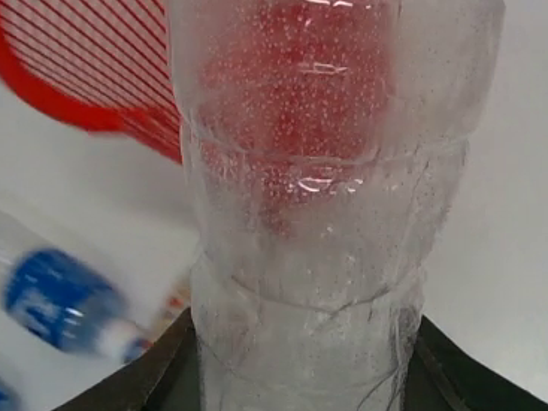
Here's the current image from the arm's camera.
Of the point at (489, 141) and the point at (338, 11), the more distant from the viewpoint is the point at (489, 141).
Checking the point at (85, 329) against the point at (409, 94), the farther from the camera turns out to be the point at (85, 329).
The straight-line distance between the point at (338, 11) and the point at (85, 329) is 34.3 cm.
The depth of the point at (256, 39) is 17.4 cm.
